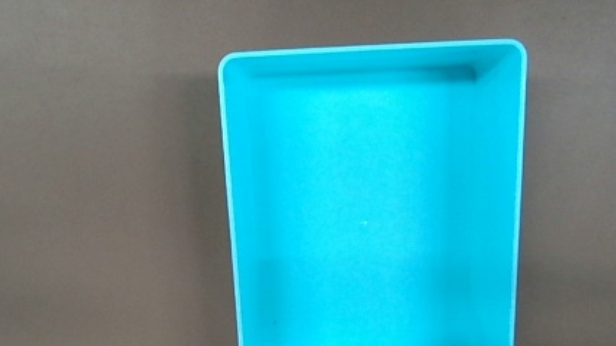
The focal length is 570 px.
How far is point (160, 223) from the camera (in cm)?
57.6
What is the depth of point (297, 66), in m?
0.49
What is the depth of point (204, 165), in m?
0.56
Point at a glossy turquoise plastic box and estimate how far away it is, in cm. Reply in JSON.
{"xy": [374, 157], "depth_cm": 55.5}
